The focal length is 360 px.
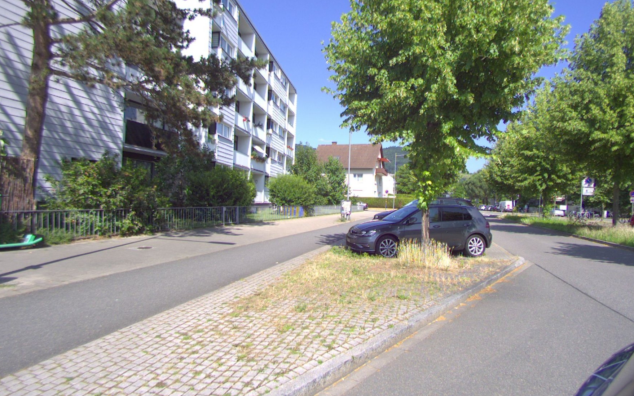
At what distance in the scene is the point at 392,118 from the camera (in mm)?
7200

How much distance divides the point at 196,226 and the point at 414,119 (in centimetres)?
965

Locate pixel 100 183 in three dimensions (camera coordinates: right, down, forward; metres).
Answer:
(-6.22, -0.40, 10.28)

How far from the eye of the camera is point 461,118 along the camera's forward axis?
8.01 meters

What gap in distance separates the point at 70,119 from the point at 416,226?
1421 cm

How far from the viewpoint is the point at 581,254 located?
421 inches

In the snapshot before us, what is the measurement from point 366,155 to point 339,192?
75.0ft

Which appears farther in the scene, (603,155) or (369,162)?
(369,162)

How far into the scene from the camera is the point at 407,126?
23.2 feet

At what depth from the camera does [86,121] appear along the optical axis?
600 inches

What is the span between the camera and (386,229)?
9.53 m

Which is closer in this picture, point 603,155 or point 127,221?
point 127,221

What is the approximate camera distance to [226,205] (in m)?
16.7

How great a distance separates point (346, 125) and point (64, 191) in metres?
7.47

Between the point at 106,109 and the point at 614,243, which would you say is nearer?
the point at 614,243

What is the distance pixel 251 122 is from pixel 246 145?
5.88 ft

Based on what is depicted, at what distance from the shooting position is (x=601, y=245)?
13.0m

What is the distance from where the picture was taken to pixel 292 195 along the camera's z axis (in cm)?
2400

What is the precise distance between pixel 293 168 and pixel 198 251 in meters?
19.6

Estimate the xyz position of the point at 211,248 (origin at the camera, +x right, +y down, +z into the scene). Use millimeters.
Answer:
(-2682, 1246, 9085)

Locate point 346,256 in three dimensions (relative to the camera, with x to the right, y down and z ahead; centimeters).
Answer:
(73, 138, 878)

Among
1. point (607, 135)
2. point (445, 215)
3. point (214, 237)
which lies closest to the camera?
point (445, 215)

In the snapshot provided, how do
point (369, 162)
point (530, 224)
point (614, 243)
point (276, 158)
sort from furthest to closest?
point (369, 162), point (276, 158), point (530, 224), point (614, 243)
